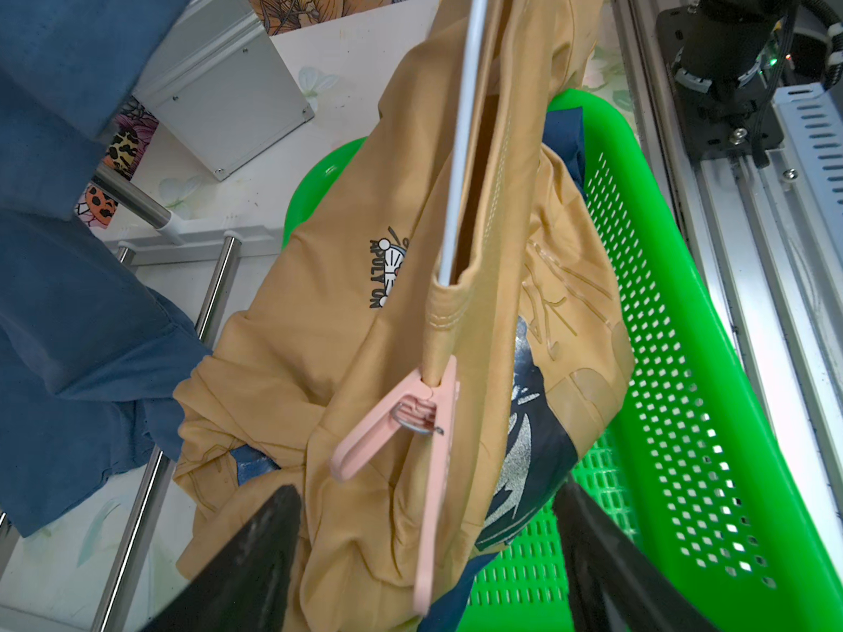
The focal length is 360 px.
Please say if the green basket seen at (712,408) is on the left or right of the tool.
right
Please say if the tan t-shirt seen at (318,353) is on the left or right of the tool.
left
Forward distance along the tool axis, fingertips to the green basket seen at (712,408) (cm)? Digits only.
8
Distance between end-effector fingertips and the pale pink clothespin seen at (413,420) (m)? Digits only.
0.03
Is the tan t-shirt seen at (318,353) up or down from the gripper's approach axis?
down
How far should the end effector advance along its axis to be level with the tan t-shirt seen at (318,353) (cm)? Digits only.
12
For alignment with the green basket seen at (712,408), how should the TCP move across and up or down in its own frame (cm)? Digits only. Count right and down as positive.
14, 4
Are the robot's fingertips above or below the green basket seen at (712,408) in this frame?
below
